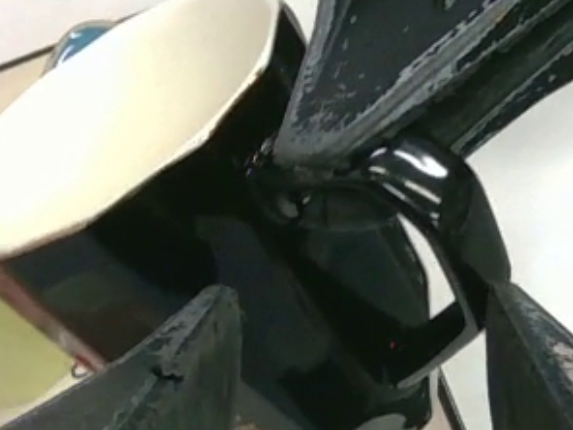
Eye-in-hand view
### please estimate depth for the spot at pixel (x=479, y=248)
5.5 inches

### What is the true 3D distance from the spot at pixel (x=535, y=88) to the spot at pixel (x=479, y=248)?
1.2 inches

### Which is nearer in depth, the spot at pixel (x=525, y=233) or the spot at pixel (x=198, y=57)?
The spot at pixel (x=198, y=57)

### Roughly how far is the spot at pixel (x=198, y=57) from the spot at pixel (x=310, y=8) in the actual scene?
12.4 inches

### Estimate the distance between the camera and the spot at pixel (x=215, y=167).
5.7 inches

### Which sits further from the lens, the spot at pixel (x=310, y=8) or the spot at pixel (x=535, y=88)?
The spot at pixel (x=310, y=8)

